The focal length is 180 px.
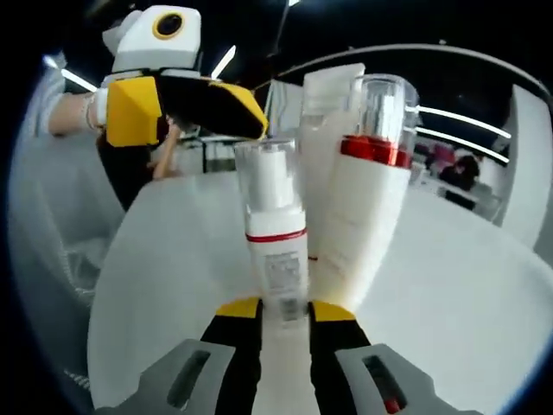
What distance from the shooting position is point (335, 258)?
110 mm

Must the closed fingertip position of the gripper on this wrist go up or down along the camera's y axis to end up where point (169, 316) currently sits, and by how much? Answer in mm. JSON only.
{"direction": "down", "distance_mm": 23}

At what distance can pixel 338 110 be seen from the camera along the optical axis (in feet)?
0.35

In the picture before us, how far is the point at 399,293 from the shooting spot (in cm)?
15.1

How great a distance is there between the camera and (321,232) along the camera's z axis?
5.17 inches

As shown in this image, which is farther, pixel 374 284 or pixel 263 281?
pixel 374 284

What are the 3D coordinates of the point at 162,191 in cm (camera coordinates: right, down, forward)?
(-30.9, -6.3, 38.3)

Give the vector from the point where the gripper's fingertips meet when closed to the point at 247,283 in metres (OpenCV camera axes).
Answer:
(-0.047, 0.005, 0.031)

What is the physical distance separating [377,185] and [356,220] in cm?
2.3

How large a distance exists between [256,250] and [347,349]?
0.06 metres

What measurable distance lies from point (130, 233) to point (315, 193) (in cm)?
26.4

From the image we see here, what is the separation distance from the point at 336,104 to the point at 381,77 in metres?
0.04

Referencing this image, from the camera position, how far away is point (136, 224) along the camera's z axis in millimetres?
226

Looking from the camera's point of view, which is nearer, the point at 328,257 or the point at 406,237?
the point at 328,257

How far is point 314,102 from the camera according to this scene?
0.399ft

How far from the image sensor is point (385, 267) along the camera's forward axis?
19.2 centimetres

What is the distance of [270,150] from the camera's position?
6.5cm

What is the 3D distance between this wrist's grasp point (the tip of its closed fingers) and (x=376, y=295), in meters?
0.08

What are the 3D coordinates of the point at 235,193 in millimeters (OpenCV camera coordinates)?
(-115, -53, 404)

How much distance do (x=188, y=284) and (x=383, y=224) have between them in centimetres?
16.2

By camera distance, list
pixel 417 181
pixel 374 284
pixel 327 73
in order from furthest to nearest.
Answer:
pixel 417 181 > pixel 374 284 > pixel 327 73

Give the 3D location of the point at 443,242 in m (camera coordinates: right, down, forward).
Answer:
(0.304, 0.050, 0.257)

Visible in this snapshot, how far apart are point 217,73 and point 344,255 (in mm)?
4656

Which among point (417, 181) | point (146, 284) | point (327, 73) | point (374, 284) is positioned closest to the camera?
point (327, 73)

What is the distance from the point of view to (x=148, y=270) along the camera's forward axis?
147 millimetres

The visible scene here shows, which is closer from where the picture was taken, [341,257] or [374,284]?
[341,257]

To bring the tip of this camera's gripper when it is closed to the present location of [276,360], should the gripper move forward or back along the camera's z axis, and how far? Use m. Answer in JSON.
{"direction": "back", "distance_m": 0.035}
